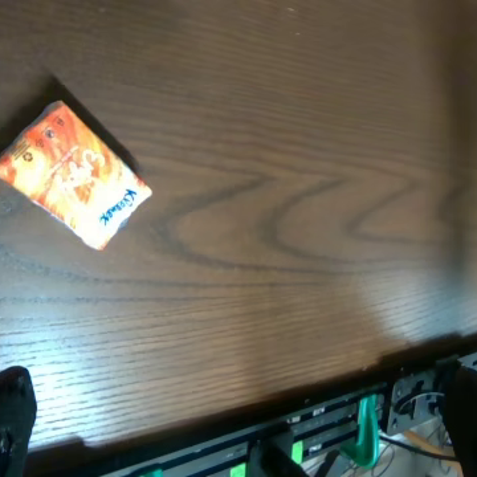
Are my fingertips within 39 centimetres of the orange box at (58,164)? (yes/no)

Yes

